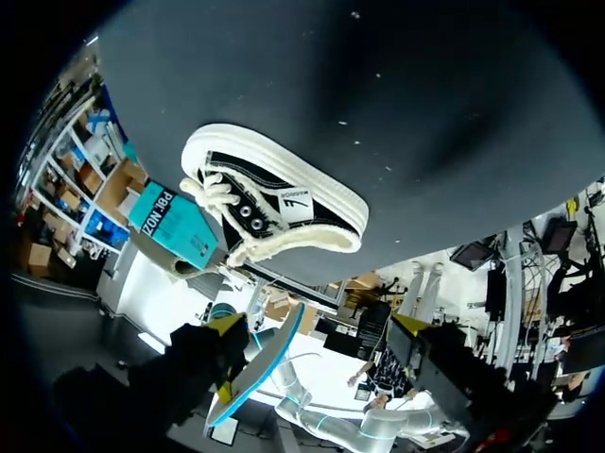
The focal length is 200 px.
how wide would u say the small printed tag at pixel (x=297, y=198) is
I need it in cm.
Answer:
3.4 cm
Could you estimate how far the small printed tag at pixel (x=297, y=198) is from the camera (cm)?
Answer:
Roughly 19.6 cm from the viewpoint.
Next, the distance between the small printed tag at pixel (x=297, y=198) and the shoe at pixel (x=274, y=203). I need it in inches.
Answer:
Approximately 0.9 in.
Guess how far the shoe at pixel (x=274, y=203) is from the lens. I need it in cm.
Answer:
The shoe at pixel (x=274, y=203) sits about 19.6 cm away.
